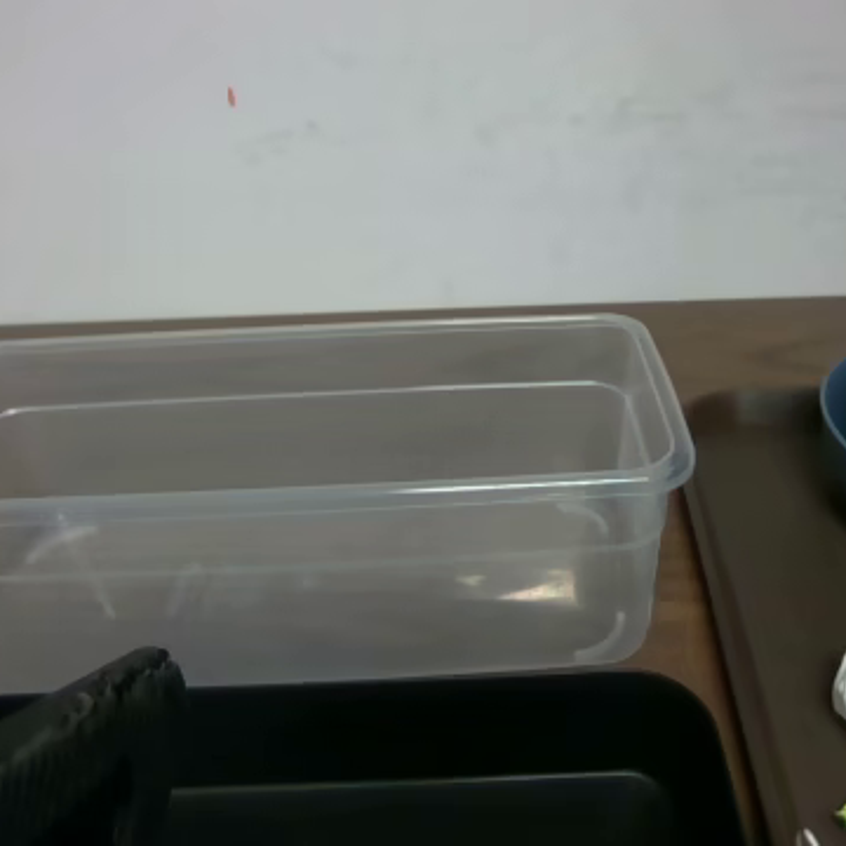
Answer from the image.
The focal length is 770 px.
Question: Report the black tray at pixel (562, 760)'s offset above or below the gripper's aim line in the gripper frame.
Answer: The gripper should go 14.4 centimetres down.

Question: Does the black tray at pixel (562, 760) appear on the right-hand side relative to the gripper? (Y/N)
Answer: Y

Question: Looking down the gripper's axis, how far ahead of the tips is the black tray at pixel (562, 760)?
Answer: 11.1 centimetres or so.

